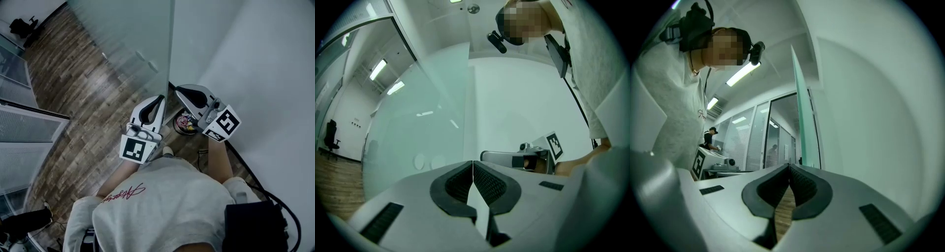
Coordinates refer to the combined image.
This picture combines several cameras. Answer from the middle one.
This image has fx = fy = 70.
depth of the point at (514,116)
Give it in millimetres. It's roughly 501 mm from the lens.
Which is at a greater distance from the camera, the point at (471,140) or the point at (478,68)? Probably the point at (478,68).
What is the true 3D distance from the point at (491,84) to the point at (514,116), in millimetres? 383 mm or so.
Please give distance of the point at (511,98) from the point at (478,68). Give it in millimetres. Around 618 mm, point to point.
